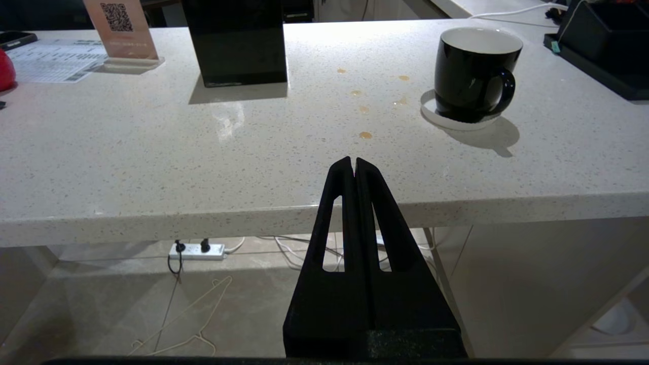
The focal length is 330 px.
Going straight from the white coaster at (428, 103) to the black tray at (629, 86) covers 29.0 cm.
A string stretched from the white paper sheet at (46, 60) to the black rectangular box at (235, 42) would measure 42.7 cm.
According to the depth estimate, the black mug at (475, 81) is 37.8 cm from the camera.
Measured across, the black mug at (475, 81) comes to 9.1 cm.
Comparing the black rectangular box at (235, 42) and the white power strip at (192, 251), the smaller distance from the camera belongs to the black rectangular box.
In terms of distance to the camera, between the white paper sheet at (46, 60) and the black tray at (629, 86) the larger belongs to the white paper sheet.
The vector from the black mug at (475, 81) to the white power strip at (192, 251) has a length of 125.3 cm.
